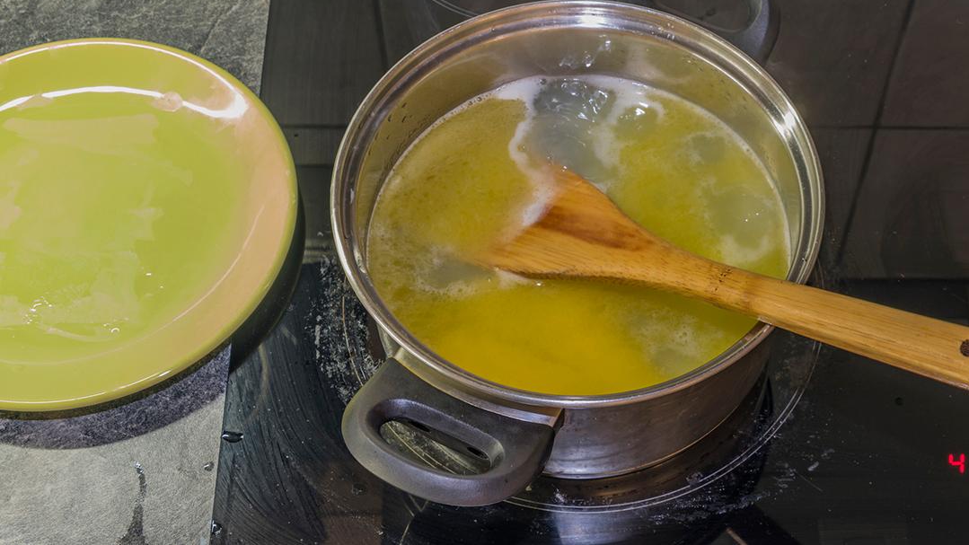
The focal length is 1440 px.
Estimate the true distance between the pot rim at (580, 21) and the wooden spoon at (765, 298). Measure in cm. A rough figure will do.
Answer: 20 centimeters
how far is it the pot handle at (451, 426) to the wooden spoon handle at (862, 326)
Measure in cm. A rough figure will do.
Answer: 18 centimeters
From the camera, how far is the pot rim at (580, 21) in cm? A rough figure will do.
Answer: 73 centimeters
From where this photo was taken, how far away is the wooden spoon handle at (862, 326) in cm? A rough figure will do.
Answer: 59 centimeters
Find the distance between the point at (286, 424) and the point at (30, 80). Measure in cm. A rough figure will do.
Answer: 25 centimeters
